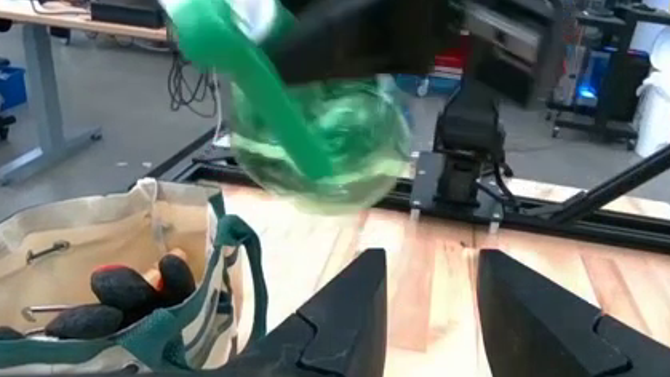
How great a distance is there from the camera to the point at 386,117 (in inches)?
8.30

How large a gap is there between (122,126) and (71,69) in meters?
1.27

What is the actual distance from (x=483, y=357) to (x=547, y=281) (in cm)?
41.9

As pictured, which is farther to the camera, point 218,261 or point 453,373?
point 453,373

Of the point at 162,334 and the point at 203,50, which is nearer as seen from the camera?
the point at 203,50

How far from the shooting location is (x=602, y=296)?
0.56 m

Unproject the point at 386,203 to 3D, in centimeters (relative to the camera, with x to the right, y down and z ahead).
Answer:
(7.3, 2.1, 71.6)

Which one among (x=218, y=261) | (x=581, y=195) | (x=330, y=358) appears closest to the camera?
(x=330, y=358)

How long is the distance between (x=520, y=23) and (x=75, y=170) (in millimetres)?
2808

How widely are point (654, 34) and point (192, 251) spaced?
4.01m

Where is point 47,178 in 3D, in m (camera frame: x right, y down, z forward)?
(-1.333, -0.049, 2.553)

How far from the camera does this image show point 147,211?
1.378 feet

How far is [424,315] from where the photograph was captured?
51.3 centimetres

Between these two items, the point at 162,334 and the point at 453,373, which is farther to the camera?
the point at 453,373

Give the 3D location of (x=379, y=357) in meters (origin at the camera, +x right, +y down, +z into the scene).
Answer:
(0.008, 0.030, 0.092)

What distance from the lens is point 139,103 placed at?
3.58 metres

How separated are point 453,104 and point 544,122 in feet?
11.77

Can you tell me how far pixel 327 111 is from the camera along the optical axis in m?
0.21

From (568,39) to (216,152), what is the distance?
26.22 inches

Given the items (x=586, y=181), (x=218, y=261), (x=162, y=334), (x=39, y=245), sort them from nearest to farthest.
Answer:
(x=162, y=334) → (x=218, y=261) → (x=39, y=245) → (x=586, y=181)

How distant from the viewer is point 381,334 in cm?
9.3

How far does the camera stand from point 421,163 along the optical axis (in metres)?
0.79

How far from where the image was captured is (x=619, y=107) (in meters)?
3.54
